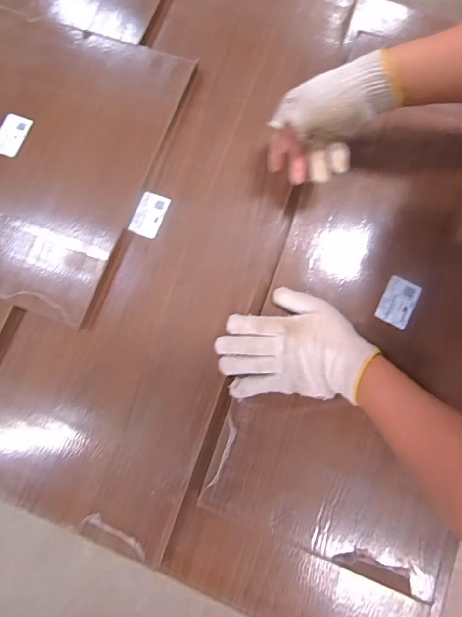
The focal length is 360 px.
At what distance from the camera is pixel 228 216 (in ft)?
1.628

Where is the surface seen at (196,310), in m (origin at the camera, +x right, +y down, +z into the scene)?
(-0.045, -0.006, 0.487)

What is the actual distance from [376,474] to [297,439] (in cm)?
9.8

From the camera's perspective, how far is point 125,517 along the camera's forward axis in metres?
0.488

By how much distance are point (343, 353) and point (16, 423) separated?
1.374 ft

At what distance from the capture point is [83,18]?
48.6 cm

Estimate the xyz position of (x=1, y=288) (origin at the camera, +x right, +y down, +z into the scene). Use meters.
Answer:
(-0.302, -0.035, 0.484)

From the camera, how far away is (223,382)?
0.483 meters

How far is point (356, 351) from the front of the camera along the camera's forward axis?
42.3 centimetres

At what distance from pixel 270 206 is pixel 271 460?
1.075 feet

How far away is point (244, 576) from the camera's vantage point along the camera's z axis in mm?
497

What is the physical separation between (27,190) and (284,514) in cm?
54.0

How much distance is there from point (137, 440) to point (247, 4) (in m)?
0.662

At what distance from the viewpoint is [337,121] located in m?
0.349

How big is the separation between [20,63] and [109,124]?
18.1 centimetres

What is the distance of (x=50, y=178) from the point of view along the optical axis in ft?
1.609

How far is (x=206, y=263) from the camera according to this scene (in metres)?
0.493

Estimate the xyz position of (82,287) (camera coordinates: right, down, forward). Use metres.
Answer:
(-0.196, -0.037, 0.483)
